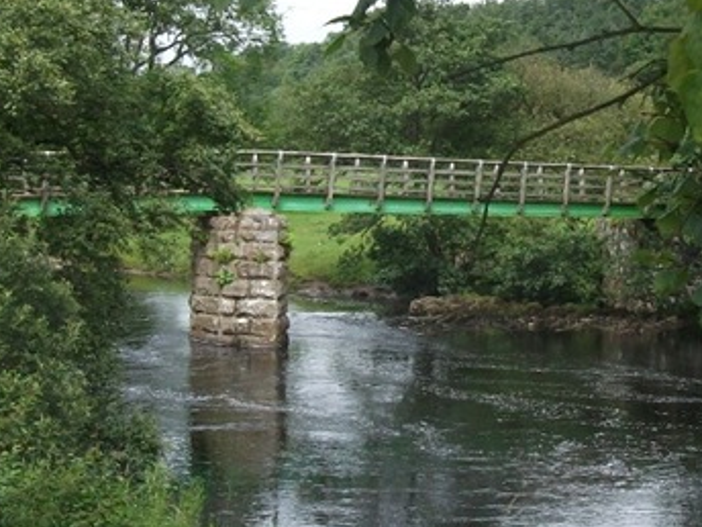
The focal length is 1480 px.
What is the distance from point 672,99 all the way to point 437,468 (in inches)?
580

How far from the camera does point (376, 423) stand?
69.1 ft

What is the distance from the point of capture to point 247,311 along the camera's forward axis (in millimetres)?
30214

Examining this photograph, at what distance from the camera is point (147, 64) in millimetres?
18215

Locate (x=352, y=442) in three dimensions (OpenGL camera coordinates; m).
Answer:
(0.01, -2.37, -19.68)

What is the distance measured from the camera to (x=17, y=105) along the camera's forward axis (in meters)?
15.9

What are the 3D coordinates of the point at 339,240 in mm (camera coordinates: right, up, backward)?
(-334, 701, -44596)

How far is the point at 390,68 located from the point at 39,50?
42.2 ft

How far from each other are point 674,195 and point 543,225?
37.3m

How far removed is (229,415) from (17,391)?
1198cm

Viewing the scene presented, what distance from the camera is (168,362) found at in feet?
87.9

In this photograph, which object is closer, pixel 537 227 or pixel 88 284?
pixel 88 284

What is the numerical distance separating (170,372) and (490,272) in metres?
15.8

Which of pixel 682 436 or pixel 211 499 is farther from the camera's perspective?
pixel 682 436

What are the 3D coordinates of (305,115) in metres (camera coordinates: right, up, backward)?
(-1.35, 4.34, -43.82)

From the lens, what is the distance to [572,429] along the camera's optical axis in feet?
67.8

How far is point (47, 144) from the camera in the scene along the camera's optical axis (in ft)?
57.4

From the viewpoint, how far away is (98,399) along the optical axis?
1473 cm

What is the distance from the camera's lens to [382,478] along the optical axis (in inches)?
686

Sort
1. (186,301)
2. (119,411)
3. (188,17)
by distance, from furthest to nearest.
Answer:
(186,301) → (188,17) → (119,411)

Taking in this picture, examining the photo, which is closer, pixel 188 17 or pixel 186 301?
pixel 188 17

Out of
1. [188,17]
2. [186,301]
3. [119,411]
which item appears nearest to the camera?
[119,411]

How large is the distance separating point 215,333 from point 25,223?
14.7m
